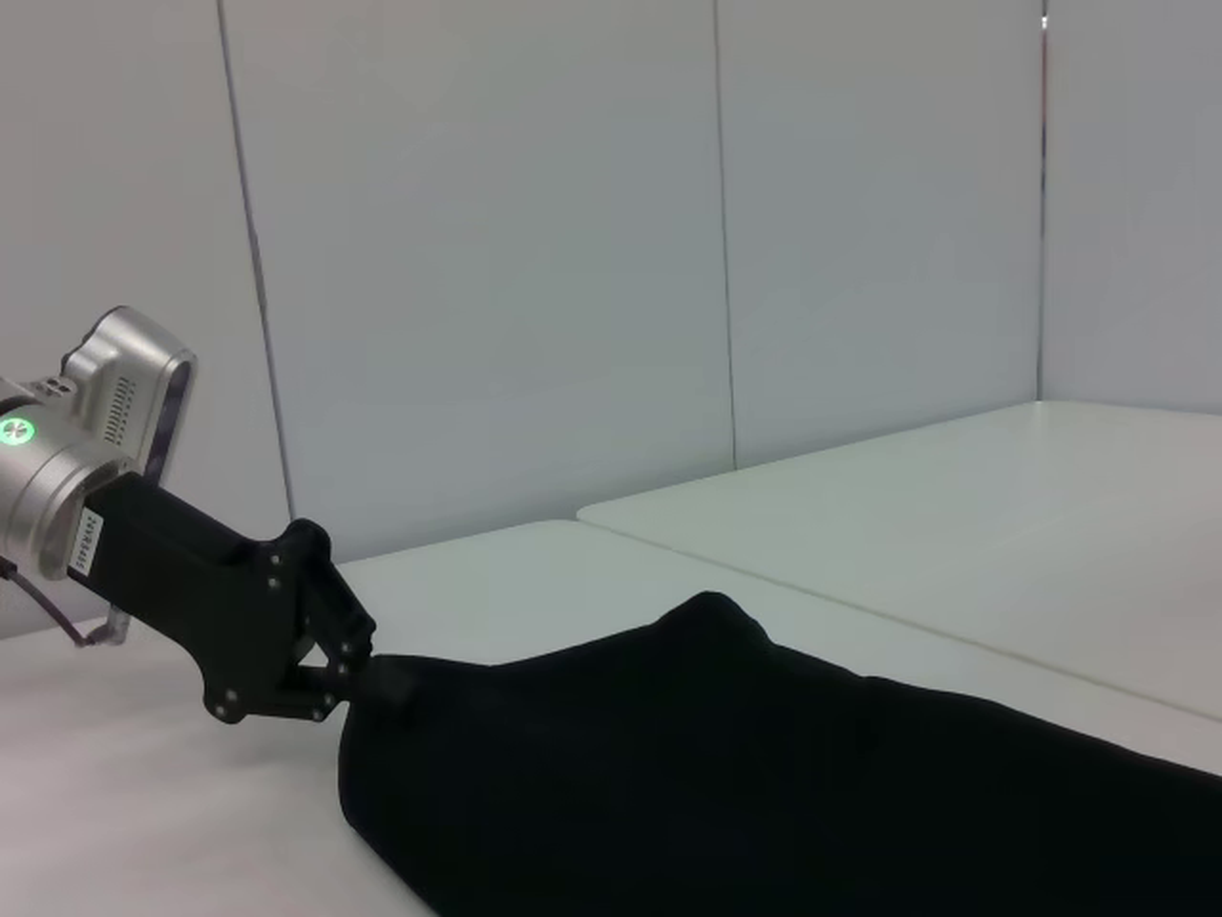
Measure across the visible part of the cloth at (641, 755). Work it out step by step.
Real size ≈ 30.7 cm
Endpoints: (340, 755), (1138, 755)
Apparent size = 1138 − 340 = 798 px
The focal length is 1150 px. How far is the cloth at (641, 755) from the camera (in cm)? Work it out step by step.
Distance = focal length × real size ÷ apparent size = 1150 × 30.7 ÷ 798 = 44.2 cm
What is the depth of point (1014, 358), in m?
1.187
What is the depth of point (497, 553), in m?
0.801
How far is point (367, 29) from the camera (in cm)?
77.8
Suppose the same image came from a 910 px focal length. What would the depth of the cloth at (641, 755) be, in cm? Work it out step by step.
Distance = focal length × real size ÷ apparent size = 910 × 30.7 ÷ 798 = 35.0 cm
